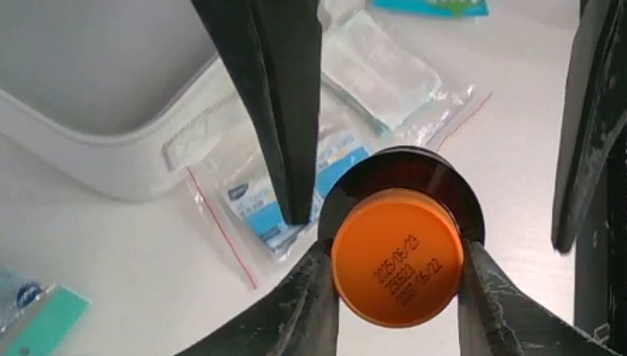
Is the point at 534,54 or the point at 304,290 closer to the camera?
the point at 304,290

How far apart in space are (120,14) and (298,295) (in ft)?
1.309

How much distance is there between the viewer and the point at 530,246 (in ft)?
1.347

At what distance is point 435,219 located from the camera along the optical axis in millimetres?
126

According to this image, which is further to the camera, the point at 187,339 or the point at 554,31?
the point at 554,31

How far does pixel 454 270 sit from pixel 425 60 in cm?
36.1

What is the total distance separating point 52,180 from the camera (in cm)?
41.0

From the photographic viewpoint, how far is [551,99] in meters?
0.462

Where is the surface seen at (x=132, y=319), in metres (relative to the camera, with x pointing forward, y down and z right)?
(0.377, 0.084, -0.105)

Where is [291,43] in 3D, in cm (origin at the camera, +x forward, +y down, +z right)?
(17.2, -3.7, -0.5)

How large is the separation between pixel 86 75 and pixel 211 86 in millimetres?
121

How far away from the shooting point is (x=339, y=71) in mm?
453

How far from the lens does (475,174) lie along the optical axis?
16.95 inches

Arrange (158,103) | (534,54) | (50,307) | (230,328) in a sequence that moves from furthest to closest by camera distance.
1. (534,54)
2. (158,103)
3. (50,307)
4. (230,328)

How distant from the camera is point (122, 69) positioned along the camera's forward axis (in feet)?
1.447

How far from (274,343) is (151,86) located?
375mm

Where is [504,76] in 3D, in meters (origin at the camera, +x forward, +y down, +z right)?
(0.468, -0.080, 0.152)

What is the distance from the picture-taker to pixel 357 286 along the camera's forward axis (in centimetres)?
13.0

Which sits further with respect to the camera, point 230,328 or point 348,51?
point 348,51

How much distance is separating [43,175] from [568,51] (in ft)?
1.312

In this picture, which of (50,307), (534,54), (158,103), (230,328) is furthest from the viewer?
(534,54)

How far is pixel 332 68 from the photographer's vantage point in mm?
454

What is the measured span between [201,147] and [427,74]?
0.176 m
